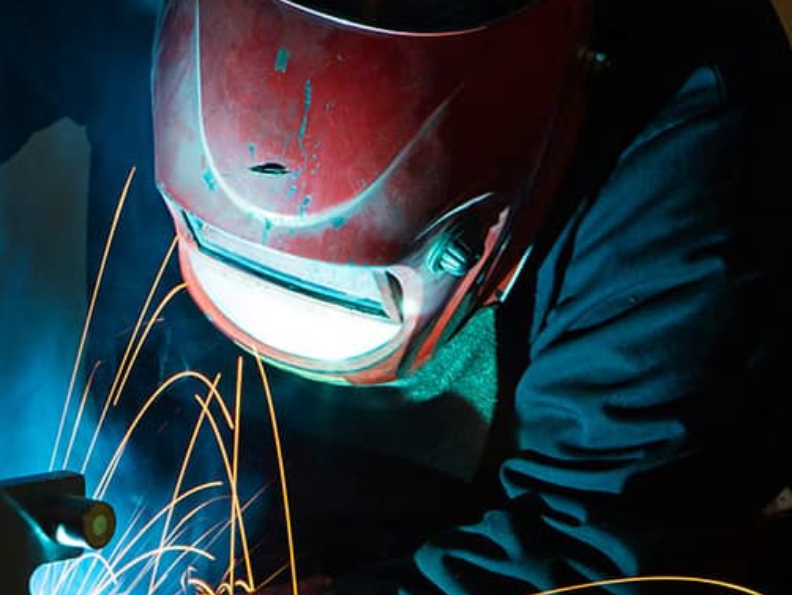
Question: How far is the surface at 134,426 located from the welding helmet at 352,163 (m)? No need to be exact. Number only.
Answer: 0.5

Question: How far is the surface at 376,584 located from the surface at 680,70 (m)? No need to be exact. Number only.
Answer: 0.4

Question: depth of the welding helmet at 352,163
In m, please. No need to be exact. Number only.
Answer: 1.7

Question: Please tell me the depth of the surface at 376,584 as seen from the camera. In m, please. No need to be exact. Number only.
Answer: 1.9

